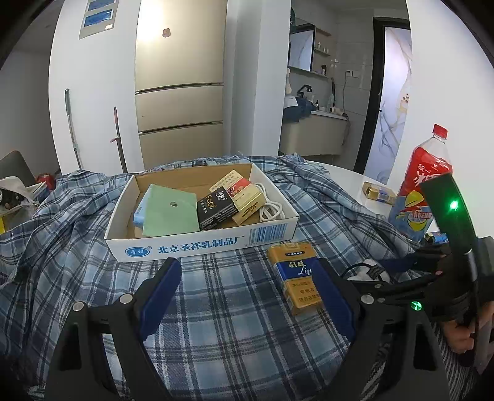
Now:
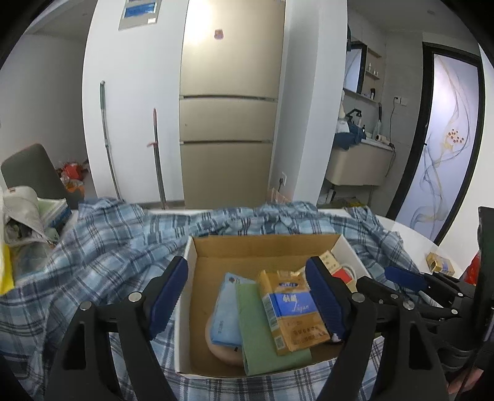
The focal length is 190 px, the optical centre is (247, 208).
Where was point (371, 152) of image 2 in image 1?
[325, 123]
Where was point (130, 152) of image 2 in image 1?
[97, 152]
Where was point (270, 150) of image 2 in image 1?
[221, 129]
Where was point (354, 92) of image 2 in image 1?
[306, 70]
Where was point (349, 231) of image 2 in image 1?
[268, 165]
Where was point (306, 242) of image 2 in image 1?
[222, 171]
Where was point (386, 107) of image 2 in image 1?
[338, 81]
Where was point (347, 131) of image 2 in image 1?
[296, 105]
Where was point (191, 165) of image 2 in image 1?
[150, 152]
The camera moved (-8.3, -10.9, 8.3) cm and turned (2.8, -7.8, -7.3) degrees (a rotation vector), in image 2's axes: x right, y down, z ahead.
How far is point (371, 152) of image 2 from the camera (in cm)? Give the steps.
Same point in image 1: (325, 123)
Lens distortion: too large to triangulate
Depth by eye ≈ 127.3 cm
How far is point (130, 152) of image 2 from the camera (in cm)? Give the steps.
Same point in image 1: (97, 152)
Lens distortion: too large to triangulate
Depth by eye ≈ 129.1 cm
